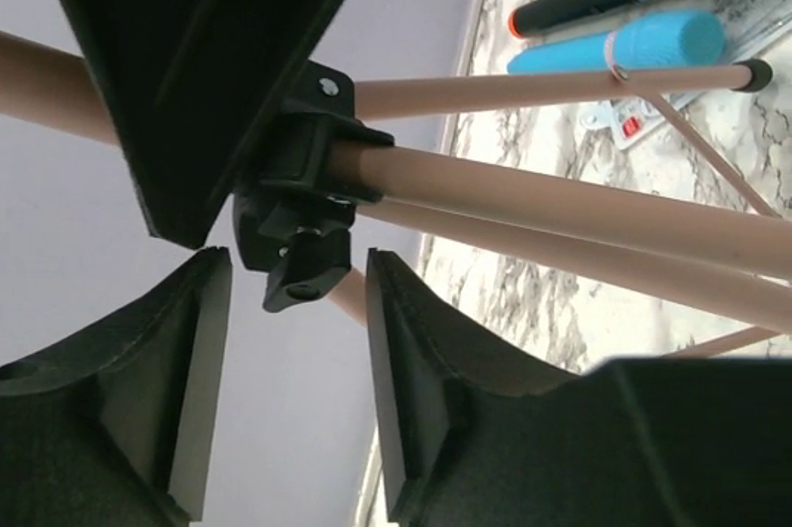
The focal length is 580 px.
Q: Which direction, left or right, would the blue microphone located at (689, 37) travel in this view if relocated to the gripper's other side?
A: Left
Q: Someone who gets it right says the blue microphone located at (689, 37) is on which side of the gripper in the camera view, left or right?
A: Right
